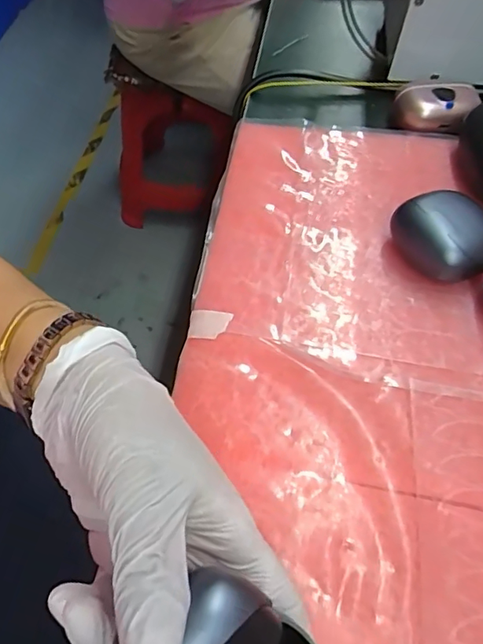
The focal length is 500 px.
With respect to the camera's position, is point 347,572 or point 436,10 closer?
point 347,572

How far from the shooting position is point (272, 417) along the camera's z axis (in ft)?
0.847

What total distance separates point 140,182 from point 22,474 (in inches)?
40.09

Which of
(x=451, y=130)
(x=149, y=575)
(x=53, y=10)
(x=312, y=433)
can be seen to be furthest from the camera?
(x=53, y=10)

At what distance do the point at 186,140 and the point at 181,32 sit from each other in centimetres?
54.8

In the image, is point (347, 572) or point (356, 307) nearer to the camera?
point (347, 572)

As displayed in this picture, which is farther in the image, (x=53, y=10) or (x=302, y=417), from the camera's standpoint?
(x=53, y=10)

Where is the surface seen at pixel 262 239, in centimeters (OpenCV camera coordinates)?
(1.1, -5.4, 32.5)

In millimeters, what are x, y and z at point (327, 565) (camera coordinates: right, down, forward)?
(34, 102, 223)

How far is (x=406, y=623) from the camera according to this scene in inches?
8.40

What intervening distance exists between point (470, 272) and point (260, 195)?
0.136m

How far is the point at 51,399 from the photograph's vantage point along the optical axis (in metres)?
0.212

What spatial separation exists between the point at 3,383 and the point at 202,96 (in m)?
0.858

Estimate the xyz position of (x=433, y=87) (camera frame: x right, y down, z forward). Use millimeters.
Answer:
(139, -176, 391)

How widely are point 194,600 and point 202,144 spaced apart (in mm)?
1385

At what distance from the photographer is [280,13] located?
534 millimetres

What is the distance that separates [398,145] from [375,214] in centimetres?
7.3

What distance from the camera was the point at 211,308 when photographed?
0.967 feet

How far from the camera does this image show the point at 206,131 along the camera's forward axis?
137.1cm

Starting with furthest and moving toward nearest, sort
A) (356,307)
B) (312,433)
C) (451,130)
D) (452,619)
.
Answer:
(451,130)
(356,307)
(312,433)
(452,619)

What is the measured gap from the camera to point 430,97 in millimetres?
385

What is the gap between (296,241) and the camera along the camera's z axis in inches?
12.78

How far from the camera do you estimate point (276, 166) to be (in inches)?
14.35
